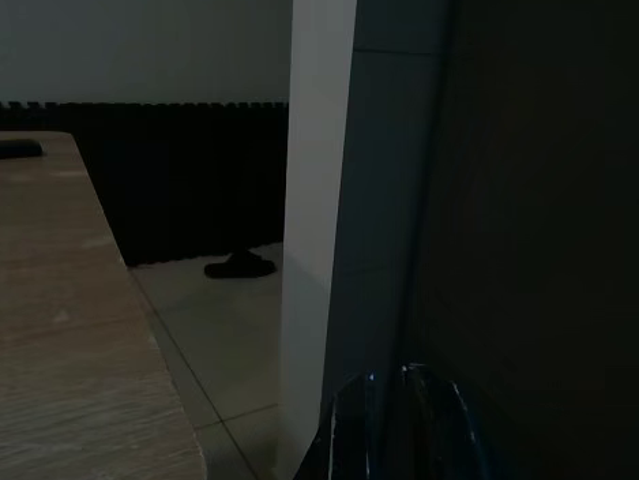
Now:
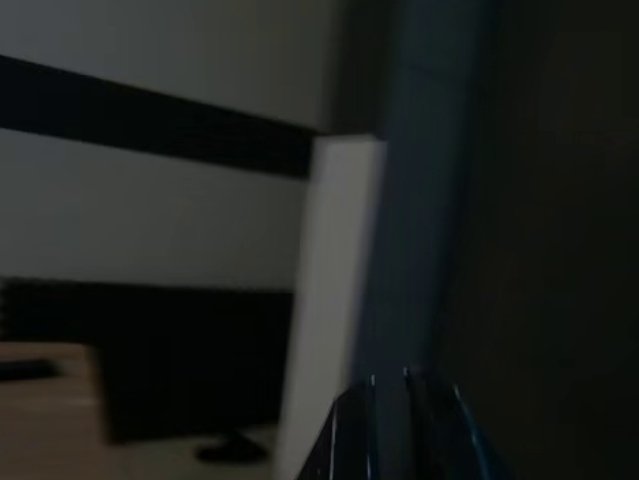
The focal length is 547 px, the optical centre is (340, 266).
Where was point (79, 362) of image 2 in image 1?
[65, 143]
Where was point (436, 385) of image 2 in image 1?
on the gripper
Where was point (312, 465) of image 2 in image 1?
on the gripper
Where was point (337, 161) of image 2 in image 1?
out of view
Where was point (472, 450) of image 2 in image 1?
on the gripper
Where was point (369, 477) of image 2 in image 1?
on the gripper
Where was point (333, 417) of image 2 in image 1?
on the gripper
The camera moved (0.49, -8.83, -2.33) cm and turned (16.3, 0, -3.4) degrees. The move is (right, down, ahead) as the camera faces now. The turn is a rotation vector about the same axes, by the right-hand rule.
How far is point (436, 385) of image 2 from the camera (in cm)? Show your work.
Same point in image 1: it moves with the camera, so can't triangulate
Estimated depth ≈ 9.7 cm
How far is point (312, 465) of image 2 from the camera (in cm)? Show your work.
Same point in image 1: it moves with the camera, so can't triangulate
Estimated depth ≈ 8.2 cm
